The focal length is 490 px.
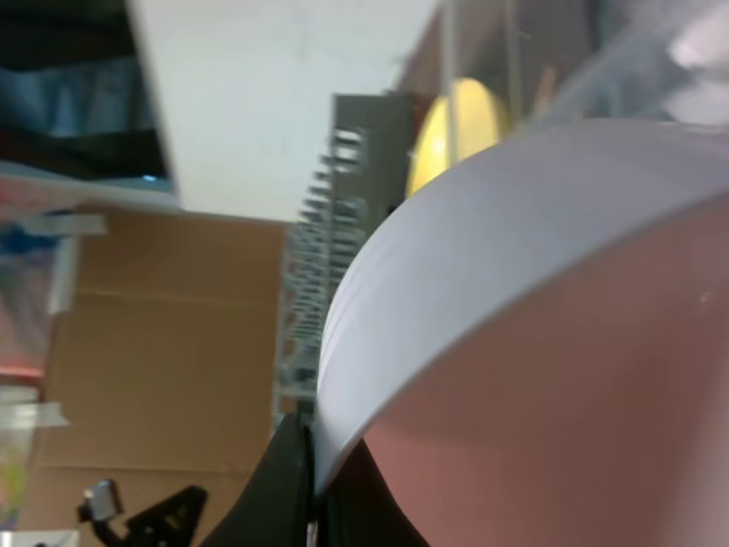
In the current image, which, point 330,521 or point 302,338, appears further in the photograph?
point 302,338

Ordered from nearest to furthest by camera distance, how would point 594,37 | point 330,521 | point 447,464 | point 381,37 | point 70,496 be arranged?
point 330,521 → point 447,464 → point 594,37 → point 381,37 → point 70,496

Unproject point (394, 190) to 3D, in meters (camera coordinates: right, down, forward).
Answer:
(0.034, -0.099, 0.595)

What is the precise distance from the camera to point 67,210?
1.113 metres

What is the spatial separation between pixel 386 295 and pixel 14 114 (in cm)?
124.3

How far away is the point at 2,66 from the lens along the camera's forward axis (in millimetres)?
887

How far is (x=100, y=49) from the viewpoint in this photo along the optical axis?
852 mm

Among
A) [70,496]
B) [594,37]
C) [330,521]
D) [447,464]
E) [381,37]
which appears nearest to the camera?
[330,521]

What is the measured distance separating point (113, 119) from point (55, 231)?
321mm

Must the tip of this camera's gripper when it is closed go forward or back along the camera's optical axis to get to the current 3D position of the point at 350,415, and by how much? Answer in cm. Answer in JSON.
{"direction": "back", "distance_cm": 2.1}

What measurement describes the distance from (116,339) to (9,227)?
1.224 ft

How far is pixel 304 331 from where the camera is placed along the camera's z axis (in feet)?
3.284

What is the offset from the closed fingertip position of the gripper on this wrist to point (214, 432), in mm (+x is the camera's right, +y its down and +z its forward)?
(-328, 324, 988)

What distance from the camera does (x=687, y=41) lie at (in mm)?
205

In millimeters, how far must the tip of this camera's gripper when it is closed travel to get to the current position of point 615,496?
99

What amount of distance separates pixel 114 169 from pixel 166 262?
0.250 meters

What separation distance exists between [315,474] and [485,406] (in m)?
0.085

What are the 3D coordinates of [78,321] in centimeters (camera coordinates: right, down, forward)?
(-65.6, 11.0, 106.4)

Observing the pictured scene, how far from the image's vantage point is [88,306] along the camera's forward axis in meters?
1.076

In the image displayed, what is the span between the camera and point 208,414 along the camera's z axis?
42.75 inches

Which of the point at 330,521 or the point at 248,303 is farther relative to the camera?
the point at 248,303

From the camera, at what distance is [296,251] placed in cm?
103.9

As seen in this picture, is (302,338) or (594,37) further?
(302,338)

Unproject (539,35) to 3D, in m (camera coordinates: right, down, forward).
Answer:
(0.120, -0.164, 0.352)

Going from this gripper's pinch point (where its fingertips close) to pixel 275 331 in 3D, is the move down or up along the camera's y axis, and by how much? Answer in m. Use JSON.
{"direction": "down", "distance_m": 0.104}

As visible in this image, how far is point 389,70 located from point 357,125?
5.28 inches

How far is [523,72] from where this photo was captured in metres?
0.368
